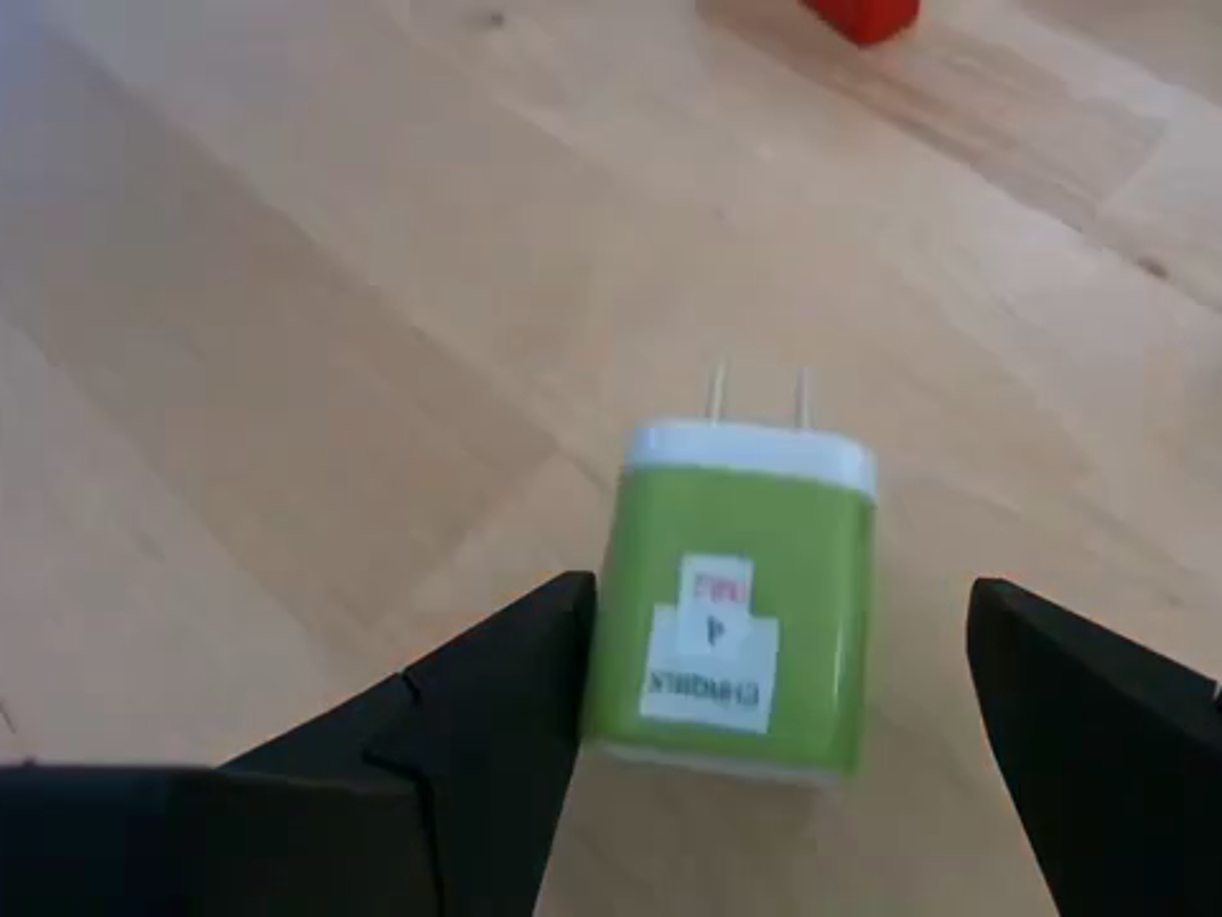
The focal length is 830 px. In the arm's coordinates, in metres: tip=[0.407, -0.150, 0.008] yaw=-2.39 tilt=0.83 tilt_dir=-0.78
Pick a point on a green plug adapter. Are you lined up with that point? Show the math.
Green plug adapter: at (737, 607)
Spot straight below the gripper: (778, 610)
Error right in the picture: about -0.005 m
Error up in the picture: about -0.007 m
Picture right, in the arm's axes = (cos(yaw), sin(yaw)) = (cos(-2.39), sin(-2.39)) = (-0.731, -0.683)
Picture up, in the arm's axes = (-sin(yaw), cos(yaw)) = (0.683, -0.731)
Move = error right * picture right + error up * picture up = -0.005 * (-0.731, -0.683) + (-0.007) * (0.683, -0.731) = (-0.001, 0.009) m
Goal = tip + move = (0.407, -0.150) + (-0.001, 0.009) = (0.406, -0.141) m
Distance to move = sqrt((-0.001)^2 + 0.009^2) = 0.009 m
Lined up (within 0.02 m)? 0.009 < 0.02, so yes
